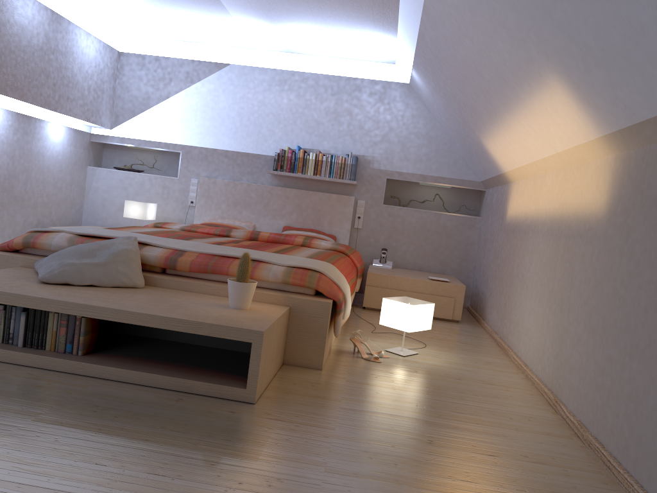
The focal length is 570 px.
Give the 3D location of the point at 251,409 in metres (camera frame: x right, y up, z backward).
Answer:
(-0.31, -0.65, -2.27)

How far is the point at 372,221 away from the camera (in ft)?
19.4

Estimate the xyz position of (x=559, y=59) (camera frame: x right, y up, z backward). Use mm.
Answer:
(982, 794, -2417)

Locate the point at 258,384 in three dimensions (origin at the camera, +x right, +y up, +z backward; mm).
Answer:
(-290, -571, -2350)

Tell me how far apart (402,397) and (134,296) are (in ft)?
4.44

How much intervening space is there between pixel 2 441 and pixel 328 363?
169 centimetres

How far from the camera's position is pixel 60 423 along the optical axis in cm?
191

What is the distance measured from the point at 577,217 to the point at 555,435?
112cm

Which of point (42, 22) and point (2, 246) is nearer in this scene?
point (2, 246)

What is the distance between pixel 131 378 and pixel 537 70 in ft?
7.58

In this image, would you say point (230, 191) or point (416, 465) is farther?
point (230, 191)

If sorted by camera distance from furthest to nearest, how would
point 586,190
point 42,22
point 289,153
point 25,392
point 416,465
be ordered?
point 289,153
point 42,22
point 586,190
point 25,392
point 416,465

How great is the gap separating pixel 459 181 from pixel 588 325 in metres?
3.39

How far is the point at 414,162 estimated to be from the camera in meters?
5.83

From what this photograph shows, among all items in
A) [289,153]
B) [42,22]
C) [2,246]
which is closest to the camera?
[2,246]

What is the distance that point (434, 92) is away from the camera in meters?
5.02

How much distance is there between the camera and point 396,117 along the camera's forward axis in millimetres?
5827

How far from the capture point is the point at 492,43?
300 centimetres

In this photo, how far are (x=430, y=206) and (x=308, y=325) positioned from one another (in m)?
3.51

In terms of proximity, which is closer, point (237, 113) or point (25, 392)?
point (25, 392)

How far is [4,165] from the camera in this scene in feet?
15.9

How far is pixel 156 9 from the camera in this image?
198 inches

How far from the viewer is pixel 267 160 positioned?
5981mm
